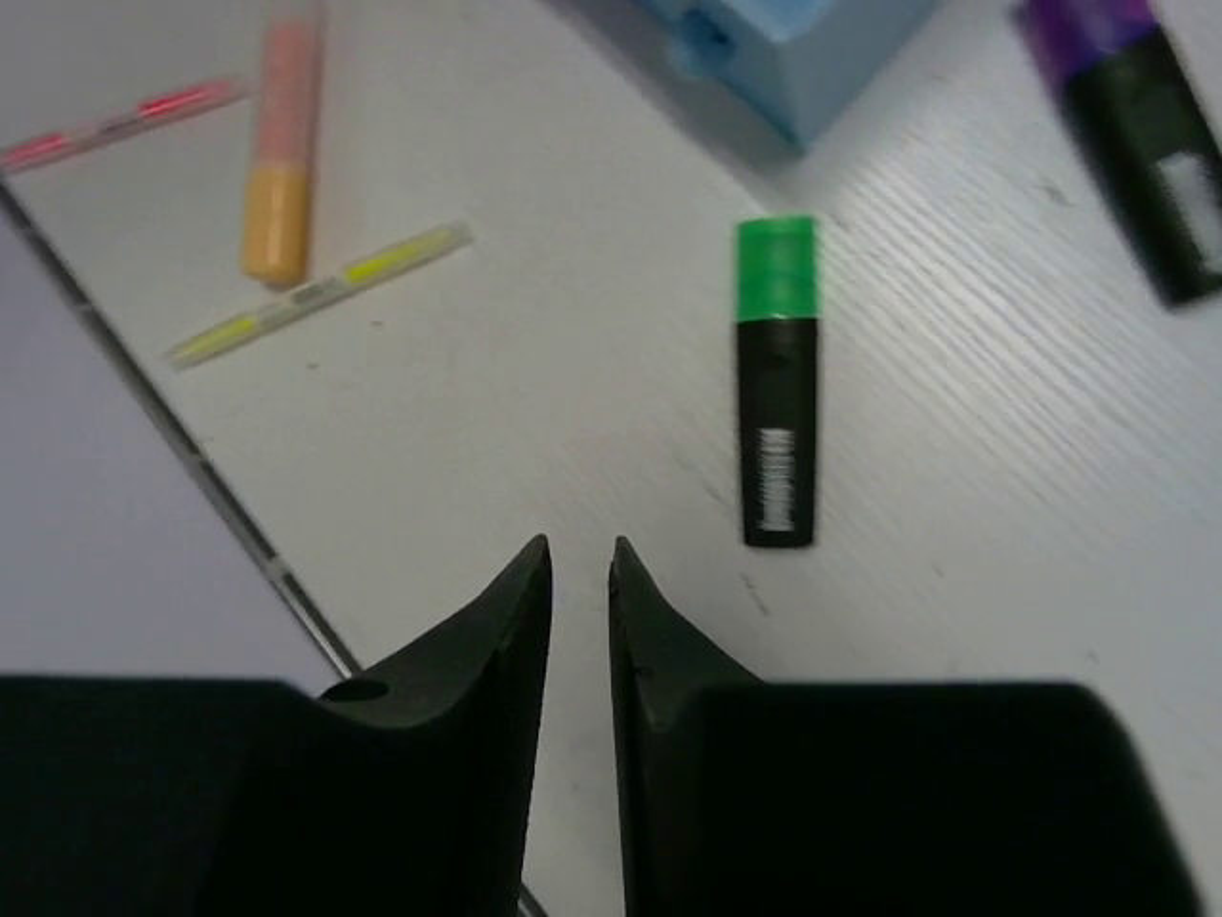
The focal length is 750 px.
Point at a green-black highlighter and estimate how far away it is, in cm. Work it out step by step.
Position in the image: (778, 262)
Edge pixels: (779, 216), (779, 547)
Span in the image = 547 - 216 = 331 px
Actual span ≈ 10.4 cm
Depth = focal length × actual span / span in the image = 750 × 10.4 / 331 = 23.6 cm
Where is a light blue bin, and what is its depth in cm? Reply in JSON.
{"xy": [795, 58], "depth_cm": 18.2}
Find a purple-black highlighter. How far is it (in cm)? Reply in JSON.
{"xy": [1104, 52], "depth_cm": 20.4}
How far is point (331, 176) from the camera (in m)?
0.30
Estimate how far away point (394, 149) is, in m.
0.29
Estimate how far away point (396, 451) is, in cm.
29.7
